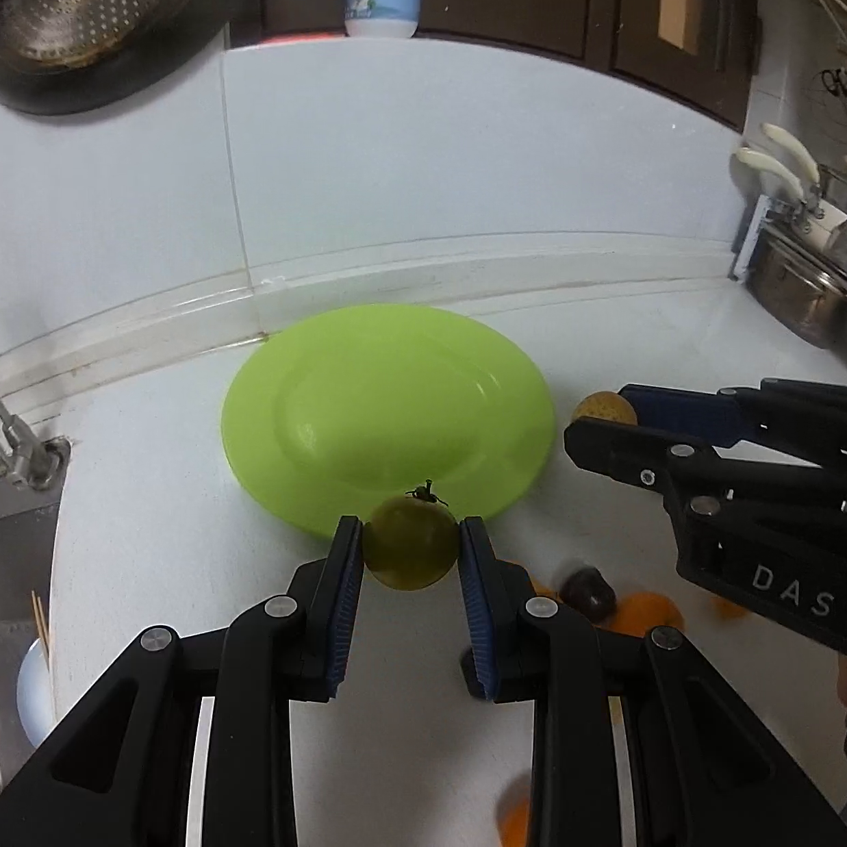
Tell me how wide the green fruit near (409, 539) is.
0.028 metres wide.
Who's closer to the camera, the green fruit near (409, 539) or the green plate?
That's the green fruit.
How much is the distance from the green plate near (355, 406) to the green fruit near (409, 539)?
My estimate is 0.186 metres.
